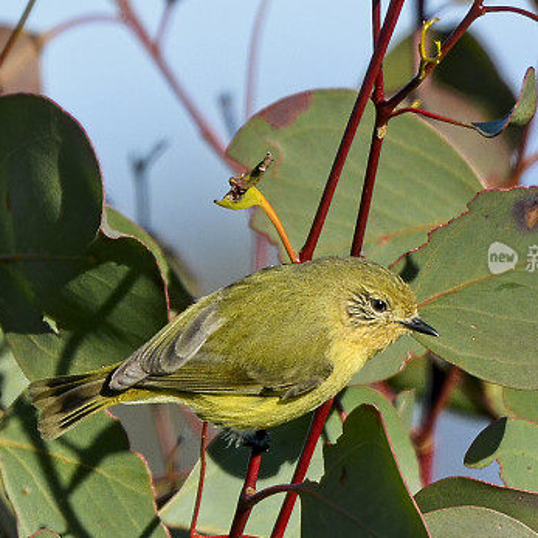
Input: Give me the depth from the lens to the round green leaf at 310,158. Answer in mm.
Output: 453 millimeters
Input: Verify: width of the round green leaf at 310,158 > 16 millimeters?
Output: yes
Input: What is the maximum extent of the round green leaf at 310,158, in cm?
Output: 5.8 centimeters
